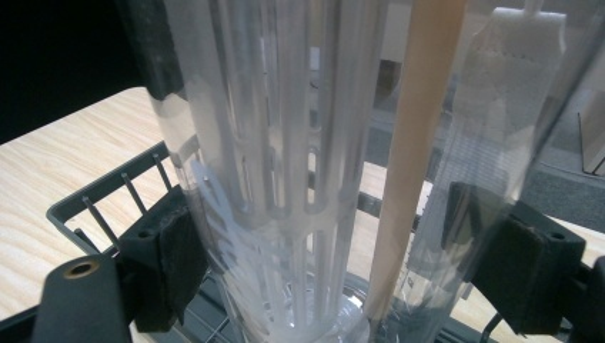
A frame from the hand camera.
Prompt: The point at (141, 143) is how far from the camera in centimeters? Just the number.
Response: 35.7

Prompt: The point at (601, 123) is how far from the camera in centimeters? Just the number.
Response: 128.4

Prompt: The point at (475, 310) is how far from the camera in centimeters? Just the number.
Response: 20.5

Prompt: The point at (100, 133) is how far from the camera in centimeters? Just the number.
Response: 37.5

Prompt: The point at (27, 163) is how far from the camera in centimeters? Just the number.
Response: 33.4

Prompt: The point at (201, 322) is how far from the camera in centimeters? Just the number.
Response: 19.7

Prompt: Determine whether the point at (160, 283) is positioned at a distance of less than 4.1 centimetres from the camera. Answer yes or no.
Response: no

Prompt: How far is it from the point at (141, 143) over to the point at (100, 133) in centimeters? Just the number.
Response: 6.5

